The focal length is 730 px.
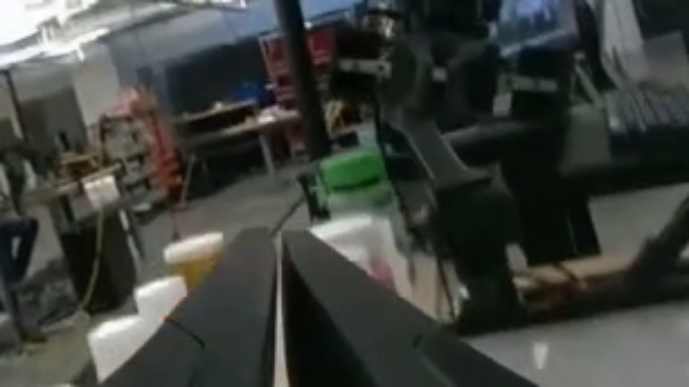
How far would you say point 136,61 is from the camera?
474.6 centimetres

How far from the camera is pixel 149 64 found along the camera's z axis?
4.76 meters

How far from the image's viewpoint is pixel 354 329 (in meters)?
0.07

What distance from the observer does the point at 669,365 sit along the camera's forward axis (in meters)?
0.60

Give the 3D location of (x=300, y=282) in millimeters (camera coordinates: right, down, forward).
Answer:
(-6, 11, 89)

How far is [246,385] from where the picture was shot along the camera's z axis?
63 millimetres

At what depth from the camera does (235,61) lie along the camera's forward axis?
15.848ft

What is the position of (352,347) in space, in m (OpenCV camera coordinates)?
(0.000, 0.015, 0.072)

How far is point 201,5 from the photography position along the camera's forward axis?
15.692ft

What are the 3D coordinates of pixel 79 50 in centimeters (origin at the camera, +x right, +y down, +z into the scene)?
(-177.6, -95.7, 464.1)

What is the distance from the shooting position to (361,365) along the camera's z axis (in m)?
0.07

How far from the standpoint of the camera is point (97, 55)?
4.67 metres
